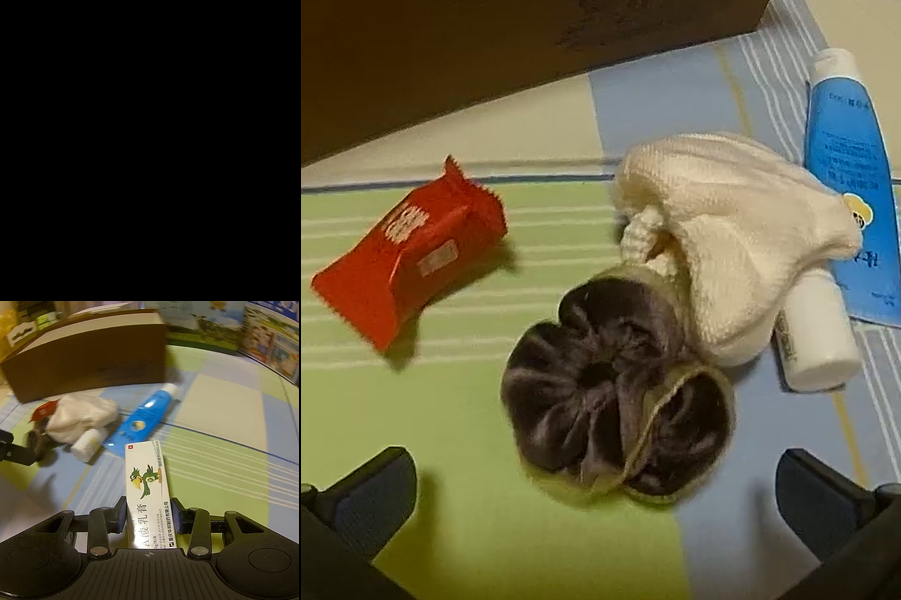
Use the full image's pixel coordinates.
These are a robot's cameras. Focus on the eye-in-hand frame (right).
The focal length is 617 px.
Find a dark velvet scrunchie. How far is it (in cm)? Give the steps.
Pixel: (614, 410)
Edges: (556, 312), (675, 501)
Apparent size = √((675 - 556)² + (501 - 312)²) = 223 px
Real size ≈ 6.5 cm
Distance from the camera = focal length · real size / apparent size = 617 · 6.5 / 223 = 18.0 cm
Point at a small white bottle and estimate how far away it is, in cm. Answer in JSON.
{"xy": [817, 336], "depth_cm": 19.6}
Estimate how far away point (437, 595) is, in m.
0.161
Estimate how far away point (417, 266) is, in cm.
18.8
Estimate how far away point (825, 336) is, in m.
0.196
